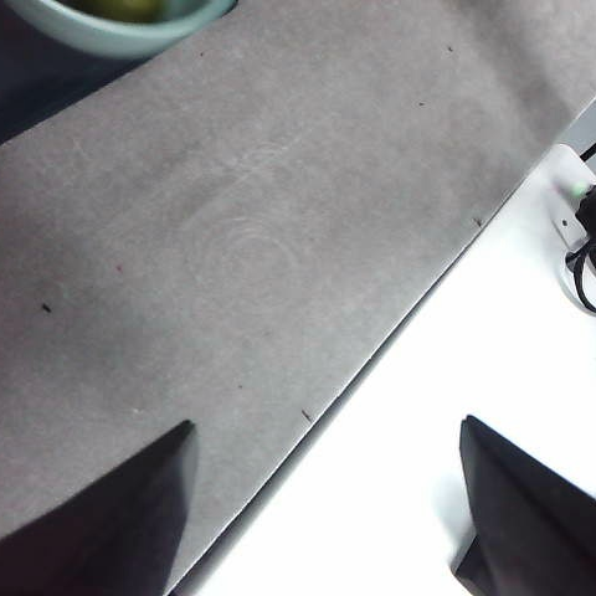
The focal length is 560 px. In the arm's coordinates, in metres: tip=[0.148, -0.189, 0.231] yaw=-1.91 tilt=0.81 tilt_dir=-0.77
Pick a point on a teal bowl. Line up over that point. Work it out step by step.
Teal bowl: at (96, 36)
Where the gripper would land: (176, 481)
Offset right in the picture ≈ -0.069 m
Offset up in the picture ≈ 0.199 m
Picture right, in the arm's axes = (cos(yaw), sin(yaw)) = (cos(-1.91), sin(-1.91)) = (-0.333, -0.943)
Picture up, in the arm's axes = (-sin(yaw), cos(yaw)) = (0.943, -0.333)
Move = offset right * picture right + offset up * picture up = -0.069 * (-0.333, -0.943) + 0.199 * (0.943, -0.333) = (0.211, -0.001) m
New position = tip + move = (0.148, -0.189) + (0.211, -0.001) = (0.359, -0.190) m
Length of the move = sqrt(0.211^2 + (-0.001)^2) = 0.211 m
Already lined up (within 0.02 m)? 0.211 >= 0.02, so no
